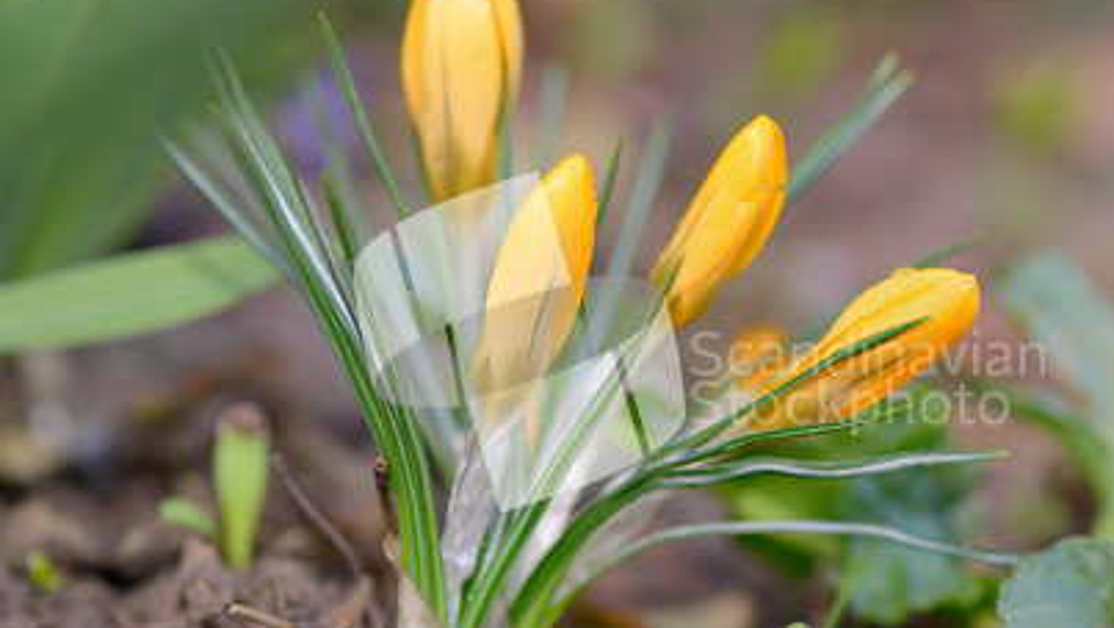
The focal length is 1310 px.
<question>how far away is the narrow grass-like leaf at pixel [786, 527] from the camera in this shot</question>
<answer>6.7 in.</answer>
<question>how far away is the green leaf at pixel [816, 468] from the camera in this shot</question>
<answer>6.1 in.</answer>
<question>how far away is the yellow crocus bud at pixel [460, 65] from the camera in this shot</question>
<answer>6.7 in.</answer>
